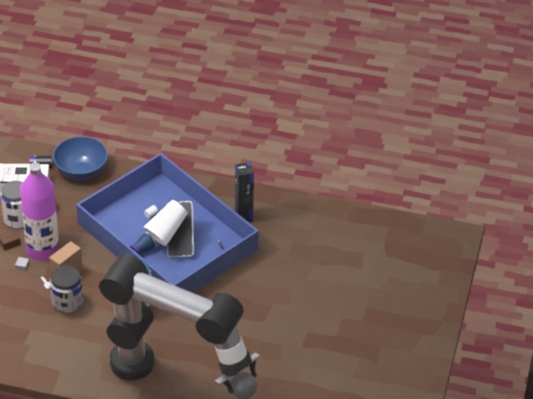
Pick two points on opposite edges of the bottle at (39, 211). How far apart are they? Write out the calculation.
Real size: about 8.7 cm
Endpoints: (22, 213), (55, 210)
Size in pixels = sqrt((55 - 22)^2 + (213 - 210)^2) = 33 px
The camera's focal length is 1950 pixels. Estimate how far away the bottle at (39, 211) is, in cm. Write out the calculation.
Distance from the camera = focal length * real size / size in pixels = 1950 * 8.7 / 33 = 514.1 cm
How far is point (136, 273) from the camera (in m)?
4.73
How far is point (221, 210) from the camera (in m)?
5.30
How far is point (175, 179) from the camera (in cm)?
541.5
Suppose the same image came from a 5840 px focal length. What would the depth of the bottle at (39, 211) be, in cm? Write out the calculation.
Distance from the camera = focal length * real size / size in pixels = 5840 * 8.7 / 33 = 1539.6 cm
